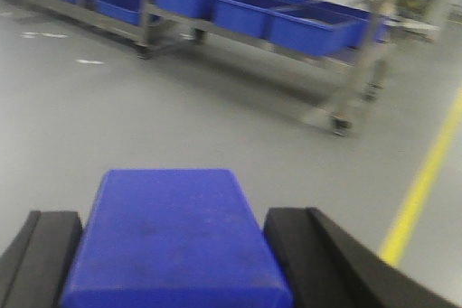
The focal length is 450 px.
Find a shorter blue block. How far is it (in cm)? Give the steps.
Location: (174, 270)
Opposite edges: (75, 259), (275, 259)
Size in the image = 275 - 75 = 200 px
Physical size ~ 4.1 cm
Distance from the camera = focal length * physical size / size in the image = 450 * 4.1 / 200 = 9.2 cm
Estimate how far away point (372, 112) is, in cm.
267.0
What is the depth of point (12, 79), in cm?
255.1
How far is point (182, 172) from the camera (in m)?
0.125
